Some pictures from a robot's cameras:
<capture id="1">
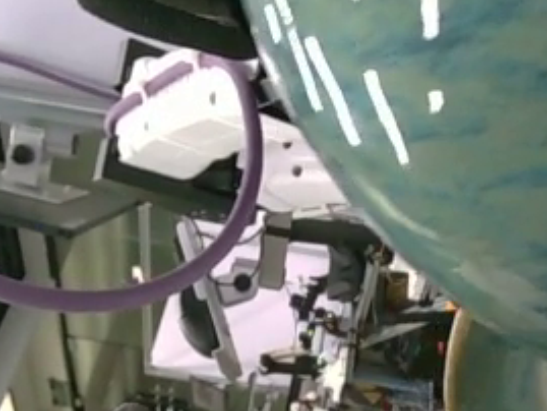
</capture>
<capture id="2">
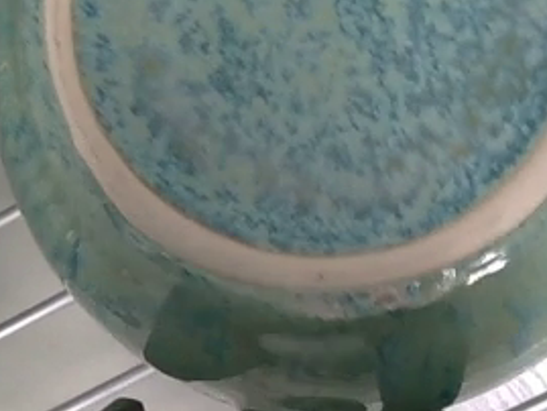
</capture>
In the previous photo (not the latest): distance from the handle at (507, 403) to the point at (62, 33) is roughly 78.2 cm
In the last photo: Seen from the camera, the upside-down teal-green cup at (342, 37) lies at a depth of 9.1 cm.
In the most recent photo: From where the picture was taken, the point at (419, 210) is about 9.0 cm away.
